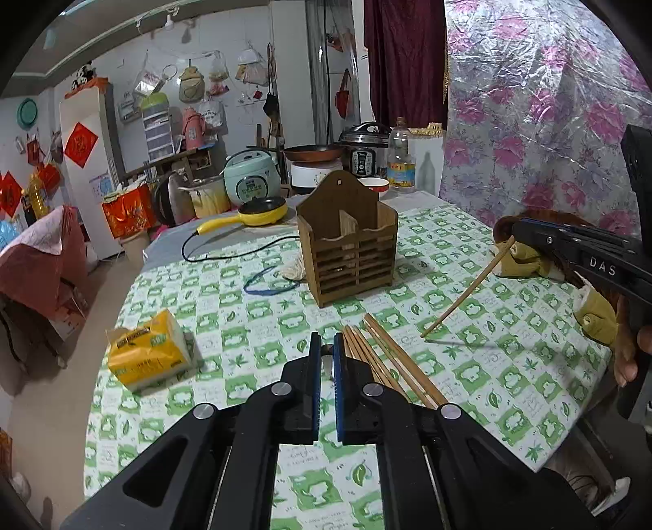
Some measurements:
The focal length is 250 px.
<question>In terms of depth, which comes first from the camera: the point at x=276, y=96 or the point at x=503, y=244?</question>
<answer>It's the point at x=503, y=244.</answer>
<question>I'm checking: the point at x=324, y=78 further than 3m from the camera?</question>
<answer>No.</answer>
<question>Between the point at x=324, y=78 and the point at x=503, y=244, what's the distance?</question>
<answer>roughly 2.09m</answer>
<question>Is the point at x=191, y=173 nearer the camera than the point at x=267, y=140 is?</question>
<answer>Yes.</answer>
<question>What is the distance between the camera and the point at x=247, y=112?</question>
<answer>1.90m from the camera.</answer>
